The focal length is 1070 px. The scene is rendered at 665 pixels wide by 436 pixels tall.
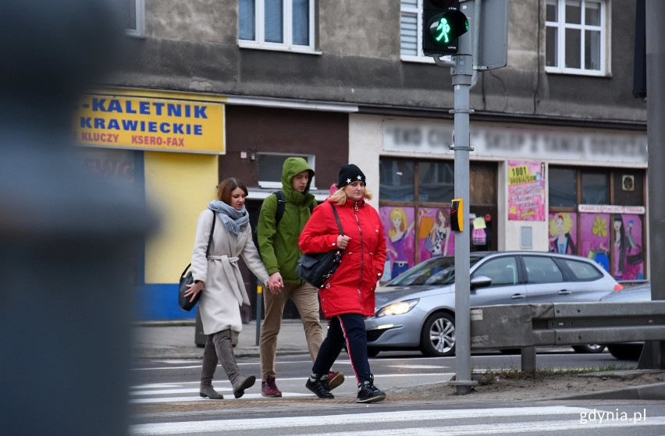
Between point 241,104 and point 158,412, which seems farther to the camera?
point 241,104

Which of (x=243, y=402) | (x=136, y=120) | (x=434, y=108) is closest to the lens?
(x=243, y=402)

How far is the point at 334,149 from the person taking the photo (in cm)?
2278

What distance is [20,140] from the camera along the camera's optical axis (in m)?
1.05

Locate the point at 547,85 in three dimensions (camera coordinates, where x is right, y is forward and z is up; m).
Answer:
(5.05, 25.06, 3.11)

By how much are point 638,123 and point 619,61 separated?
1.59 m

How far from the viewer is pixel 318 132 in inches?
886

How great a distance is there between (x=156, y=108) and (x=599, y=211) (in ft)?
37.4

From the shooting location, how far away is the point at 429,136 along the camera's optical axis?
23.7m

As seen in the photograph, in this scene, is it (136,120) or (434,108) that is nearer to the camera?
(136,120)

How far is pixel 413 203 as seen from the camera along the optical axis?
23.7 meters

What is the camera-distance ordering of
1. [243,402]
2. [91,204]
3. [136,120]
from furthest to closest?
[136,120] → [243,402] → [91,204]

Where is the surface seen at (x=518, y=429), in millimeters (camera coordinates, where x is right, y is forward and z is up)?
(1177, 6754, -1338)

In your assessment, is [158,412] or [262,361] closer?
[158,412]

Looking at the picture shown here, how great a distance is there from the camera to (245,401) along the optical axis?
853 cm

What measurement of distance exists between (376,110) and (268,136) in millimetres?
2519

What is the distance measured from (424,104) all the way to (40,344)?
22.6 metres

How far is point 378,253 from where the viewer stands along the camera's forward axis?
28.8 ft

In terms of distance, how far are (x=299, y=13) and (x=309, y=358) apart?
32.1 ft

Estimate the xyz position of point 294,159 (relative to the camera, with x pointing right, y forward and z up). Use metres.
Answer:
(-0.33, 9.27, 0.51)

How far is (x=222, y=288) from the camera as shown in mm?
8984

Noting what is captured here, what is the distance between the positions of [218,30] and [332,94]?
9.17 feet

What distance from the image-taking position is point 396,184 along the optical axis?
77.2ft
